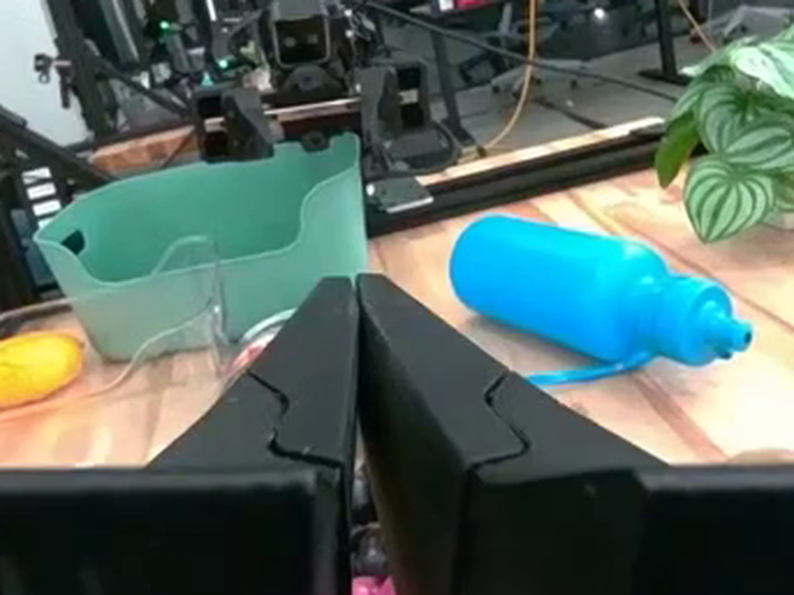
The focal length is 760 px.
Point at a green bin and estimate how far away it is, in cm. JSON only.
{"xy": [276, 207], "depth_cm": 74.4}
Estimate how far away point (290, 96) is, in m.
0.598
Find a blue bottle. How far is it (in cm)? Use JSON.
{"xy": [584, 288], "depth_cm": 43.7}
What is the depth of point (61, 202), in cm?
81.0
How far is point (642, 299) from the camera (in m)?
0.416
